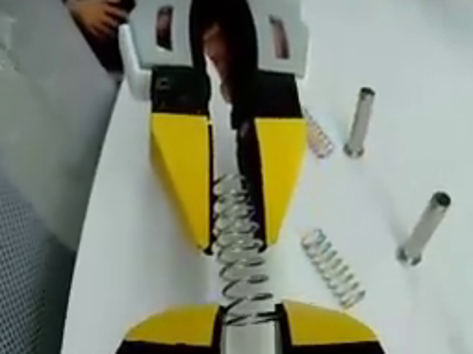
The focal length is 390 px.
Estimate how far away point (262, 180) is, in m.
0.137
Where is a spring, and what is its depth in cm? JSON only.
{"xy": [240, 247], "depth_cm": 12.8}
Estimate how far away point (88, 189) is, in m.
0.294
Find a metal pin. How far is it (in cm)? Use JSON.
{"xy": [412, 251], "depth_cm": 21.5}
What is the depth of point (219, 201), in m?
0.138
